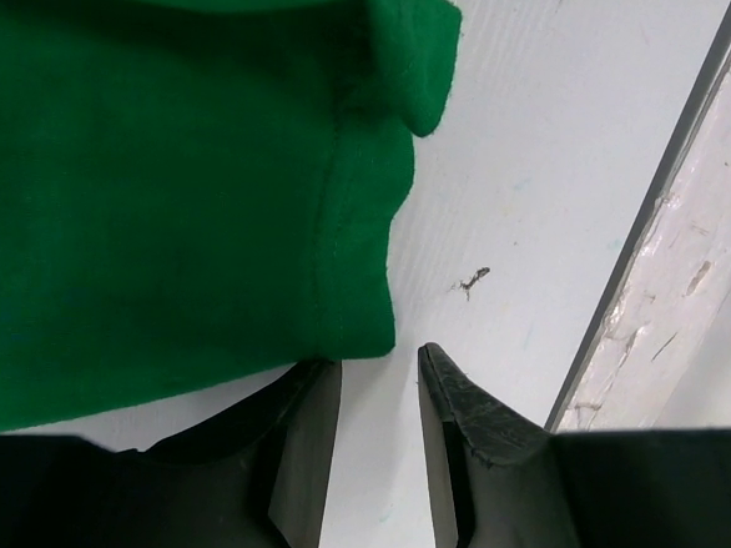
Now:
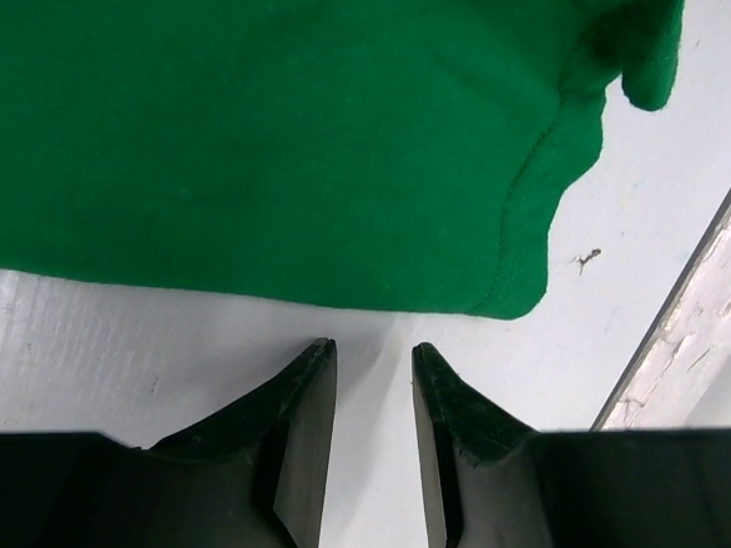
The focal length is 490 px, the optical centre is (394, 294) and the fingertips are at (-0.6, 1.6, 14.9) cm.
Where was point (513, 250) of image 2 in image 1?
[334, 306]
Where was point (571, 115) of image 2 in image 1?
[355, 141]
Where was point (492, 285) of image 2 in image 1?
[317, 345]
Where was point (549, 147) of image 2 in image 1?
[343, 183]
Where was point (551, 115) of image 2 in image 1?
[327, 147]
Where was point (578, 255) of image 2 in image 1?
[458, 280]
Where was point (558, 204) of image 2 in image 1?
[388, 238]
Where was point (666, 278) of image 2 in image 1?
[596, 275]
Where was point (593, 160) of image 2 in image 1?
[408, 184]
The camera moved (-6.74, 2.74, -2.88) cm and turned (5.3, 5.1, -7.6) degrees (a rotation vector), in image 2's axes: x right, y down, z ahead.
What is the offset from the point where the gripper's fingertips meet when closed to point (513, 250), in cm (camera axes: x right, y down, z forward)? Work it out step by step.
Match in image 1: (334, 306)
Lens distortion: small
With the camera's turn undone = (334, 306) rotated by (-5.3, -5.1, 7.6) degrees = (285, 341)
Shift in x = 285 - 513 = -228 px
Pixels from centre = 285 - 394 = -109 px
Depth = (focal length * move right - pixels from centre * move ahead) / shift = (490 * (-6.74) - (-109) * (-2.88)) / (-228) = (-3302.6 - 313.92) / (-228) = -3616.52 / (-228) = 15.9 cm
Right of the camera = (x - centre x) * depth / focal length = (513 - 394) * 15.9 / 490 = 3.9 cm
Down from the camera = (y - centre y) * depth / focal length = (250 - 294) * 15.9 / 490 = -1.4 cm
From the fingertips = (right, down, depth) - fingertips = (3.9, -1.4, 15.9) - (-0.6, 1.6, 14.9) = (4.5, -3.0, 1.0) cm
Would closing now pinch that exact spot? no
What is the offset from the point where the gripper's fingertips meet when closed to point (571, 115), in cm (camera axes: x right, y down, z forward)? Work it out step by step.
Match in image 1: (355, 141)
Lens distortion: small
With the camera's turn undone = (355, 141) rotated by (-5.3, -5.1, 7.6) degrees = (330, 182)
Shift in x = 330 - 571 = -241 px
Pixels from centre = 330 - 394 = -64 px
Depth = (focal length * move right - pixels from centre * move ahead) / shift = (490 * (-6.74) - (-64) * (-2.88)) / (-241) = (-3302.6 - 184.32) / (-241) = -3486.92 / (-241) = 14.5 cm
Right of the camera = (x - centre x) * depth / focal length = (571 - 394) * 14.5 / 490 = 5.2 cm
Down from the camera = (y - centre y) * depth / focal length = (115 - 294) * 14.5 / 490 = -5.3 cm
From the fingertips = (right, down, depth) - fingertips = (5.2, -5.3, 14.5) - (-0.6, 1.6, 14.9) = (5.8, -6.9, -0.4) cm
Would closing now pinch that exact spot? no
